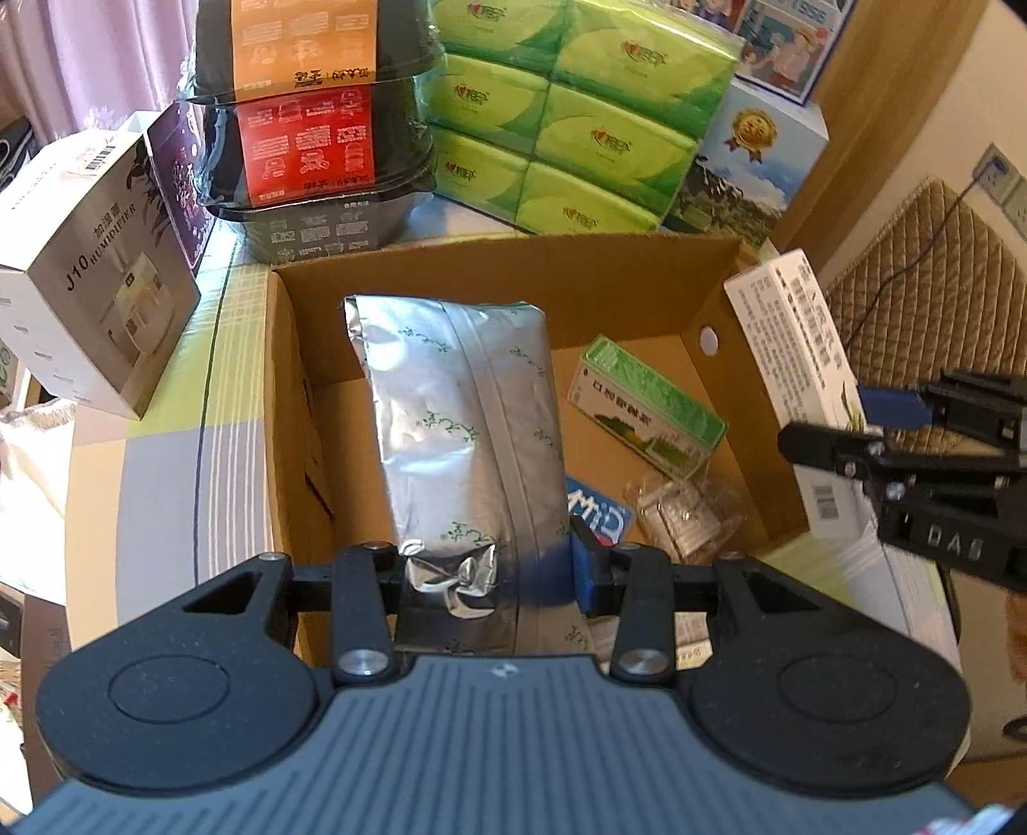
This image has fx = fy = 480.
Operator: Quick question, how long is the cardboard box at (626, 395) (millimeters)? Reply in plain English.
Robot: Roughly 112 mm.
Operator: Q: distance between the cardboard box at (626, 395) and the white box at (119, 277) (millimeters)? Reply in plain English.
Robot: My estimate is 371 mm.
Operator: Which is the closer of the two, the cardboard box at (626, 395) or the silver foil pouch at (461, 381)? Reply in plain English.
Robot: The silver foil pouch sits closer.
